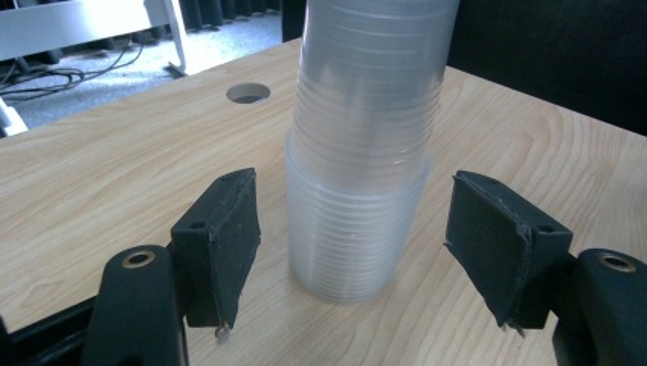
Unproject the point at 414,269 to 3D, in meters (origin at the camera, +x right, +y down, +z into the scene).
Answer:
(0.061, 0.057, 0.221)

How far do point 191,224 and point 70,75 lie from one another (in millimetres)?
2024

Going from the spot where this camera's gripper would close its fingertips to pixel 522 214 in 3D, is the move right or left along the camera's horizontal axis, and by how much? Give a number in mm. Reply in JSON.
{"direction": "right", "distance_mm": 37}

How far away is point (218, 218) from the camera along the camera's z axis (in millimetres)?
75

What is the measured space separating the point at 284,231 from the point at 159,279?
18.0cm

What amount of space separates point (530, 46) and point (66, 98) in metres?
1.84

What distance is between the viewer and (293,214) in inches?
6.70

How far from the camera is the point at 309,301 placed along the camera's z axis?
201 mm

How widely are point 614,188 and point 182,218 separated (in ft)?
1.19

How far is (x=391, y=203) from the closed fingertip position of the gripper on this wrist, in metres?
0.04

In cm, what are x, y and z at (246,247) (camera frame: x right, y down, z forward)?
(-2.1, 1.8, 9.2)

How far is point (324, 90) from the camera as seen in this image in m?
0.12

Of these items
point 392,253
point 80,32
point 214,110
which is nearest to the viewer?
point 392,253

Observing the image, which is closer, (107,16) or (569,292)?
(569,292)

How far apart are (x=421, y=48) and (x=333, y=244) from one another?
0.314ft

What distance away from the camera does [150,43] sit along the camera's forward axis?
6.282 feet

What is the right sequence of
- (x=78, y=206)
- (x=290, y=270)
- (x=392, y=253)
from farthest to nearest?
(x=78, y=206)
(x=290, y=270)
(x=392, y=253)

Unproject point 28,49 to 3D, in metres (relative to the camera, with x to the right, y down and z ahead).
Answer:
(-1.088, -0.495, 1.215)

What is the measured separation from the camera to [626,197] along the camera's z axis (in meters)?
0.28

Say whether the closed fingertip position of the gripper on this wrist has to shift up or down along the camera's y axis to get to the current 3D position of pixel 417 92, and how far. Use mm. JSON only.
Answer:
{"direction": "up", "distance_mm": 40}

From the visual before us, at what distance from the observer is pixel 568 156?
1.061 feet

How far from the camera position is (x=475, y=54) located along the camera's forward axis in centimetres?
115.4

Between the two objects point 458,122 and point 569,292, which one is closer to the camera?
point 569,292

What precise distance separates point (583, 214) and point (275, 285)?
0.25m

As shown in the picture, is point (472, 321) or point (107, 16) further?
point (107, 16)

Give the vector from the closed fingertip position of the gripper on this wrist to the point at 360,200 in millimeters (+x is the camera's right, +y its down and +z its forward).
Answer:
(6, 0, 26)

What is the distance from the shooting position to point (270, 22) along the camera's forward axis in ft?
7.51
